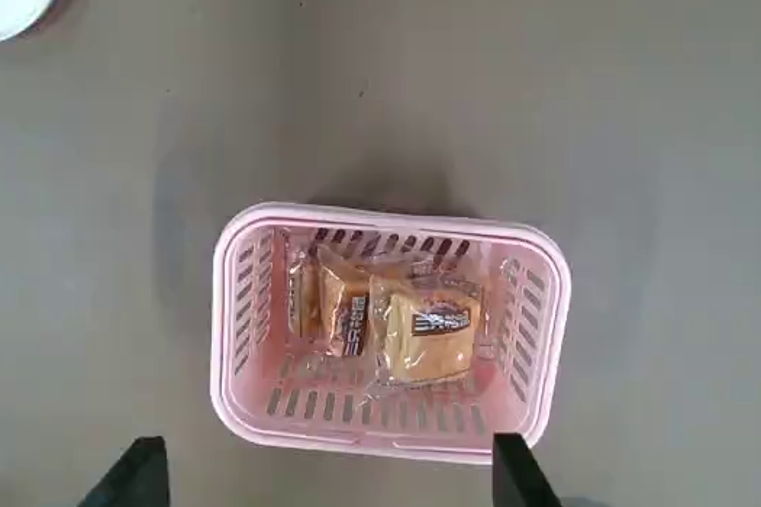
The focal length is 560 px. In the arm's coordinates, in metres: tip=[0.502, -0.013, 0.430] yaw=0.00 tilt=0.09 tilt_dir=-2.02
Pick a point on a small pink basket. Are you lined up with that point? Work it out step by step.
Small pink basket: pixel (271, 401)
Going straight down, the gripper lands at: (374, 215)
Error right in the image ~ -0.090 m
Error up in the image ~ -0.156 m
Image right, in the arm's axes = (cos(yaw), sin(yaw)) = (cos(0.00), sin(0.00)) = (1.000, 0.000)
Image up, in the arm's axes = (-sin(yaw), cos(yaw)) = (0.000, 1.000)
Move = error right * image right + error up * image up = -0.090 * (1.000, 0.000) + (-0.156) * (0.000, 1.000) = (-0.090, -0.156) m
New position = tip + move = (0.502, -0.013) + (-0.090, -0.156) = (0.412, -0.169) m
Distance to move = sqrt((-0.090)**2 + (-0.156)**2) = 0.180 m
Lined up (within 0.02 m)? 0.180 >= 0.02, so no
